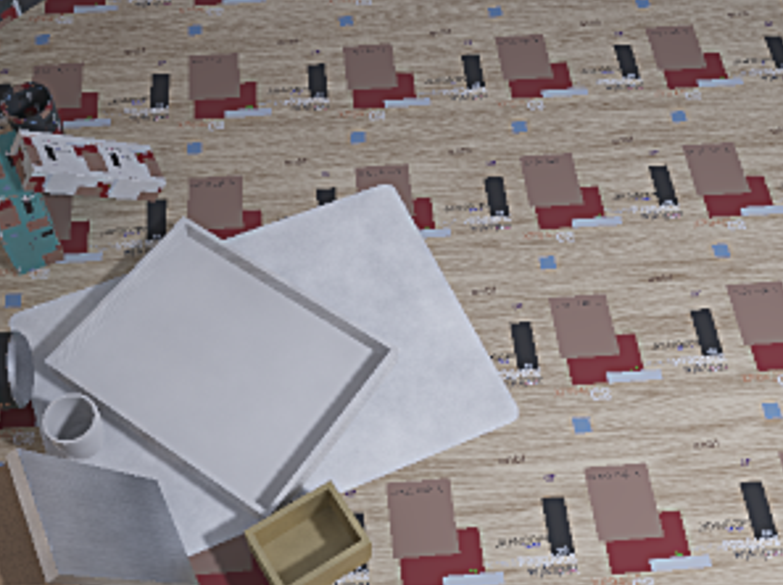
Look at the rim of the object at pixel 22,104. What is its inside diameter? 5.1cm.
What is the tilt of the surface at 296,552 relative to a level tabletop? 0 degrees.
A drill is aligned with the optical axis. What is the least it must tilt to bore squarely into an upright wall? 59 degrees.
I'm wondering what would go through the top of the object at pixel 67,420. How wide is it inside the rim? 4.4cm.
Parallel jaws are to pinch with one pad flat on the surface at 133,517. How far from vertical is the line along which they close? 63 degrees.
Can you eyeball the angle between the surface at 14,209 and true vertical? 89 degrees.
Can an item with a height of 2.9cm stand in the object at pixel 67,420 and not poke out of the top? Yes.
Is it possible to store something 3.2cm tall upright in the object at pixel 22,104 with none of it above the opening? Yes.
